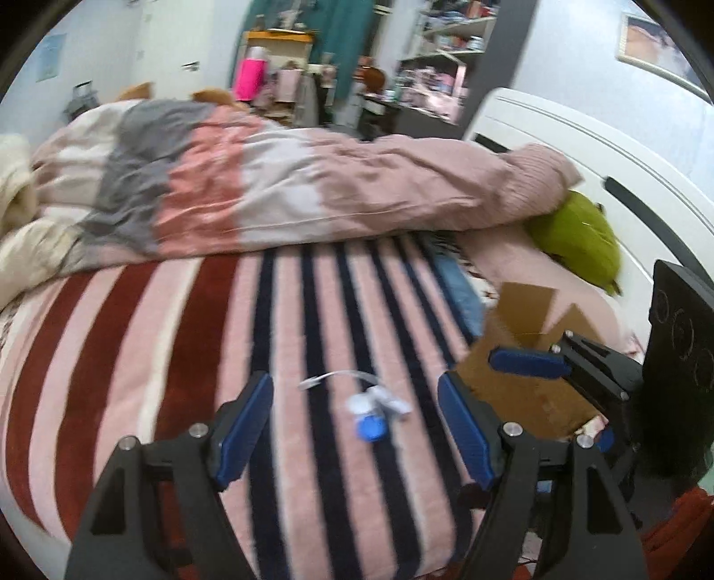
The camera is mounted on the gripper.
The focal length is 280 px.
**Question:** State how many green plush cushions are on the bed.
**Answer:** One

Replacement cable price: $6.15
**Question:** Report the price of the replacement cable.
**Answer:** $6.15

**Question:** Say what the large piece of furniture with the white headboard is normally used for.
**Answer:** Sleeping

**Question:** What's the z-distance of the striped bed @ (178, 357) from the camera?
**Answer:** 11.2 inches

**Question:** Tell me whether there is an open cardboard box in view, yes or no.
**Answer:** Yes

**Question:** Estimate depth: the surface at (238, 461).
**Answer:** 2.9 inches

